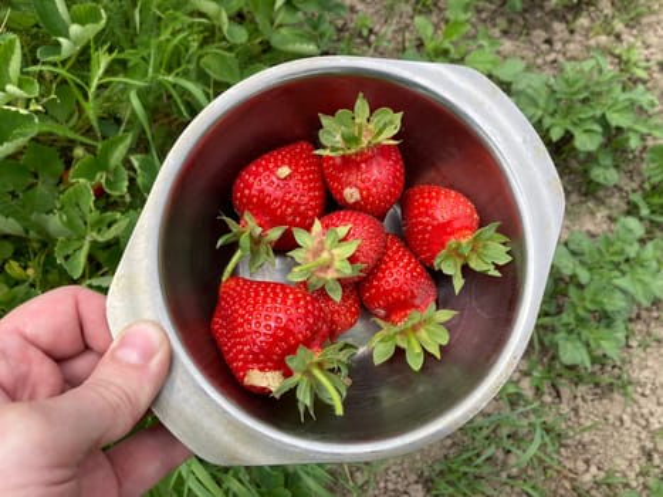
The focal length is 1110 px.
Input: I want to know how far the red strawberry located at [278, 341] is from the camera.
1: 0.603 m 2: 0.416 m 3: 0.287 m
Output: 2
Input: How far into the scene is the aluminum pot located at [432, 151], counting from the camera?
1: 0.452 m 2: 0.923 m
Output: 1
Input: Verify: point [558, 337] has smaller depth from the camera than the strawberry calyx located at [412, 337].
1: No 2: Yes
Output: 1
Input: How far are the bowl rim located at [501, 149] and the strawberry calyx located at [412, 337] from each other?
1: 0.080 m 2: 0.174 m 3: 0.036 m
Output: 1
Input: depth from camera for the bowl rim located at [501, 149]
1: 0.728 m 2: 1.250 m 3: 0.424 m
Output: 3
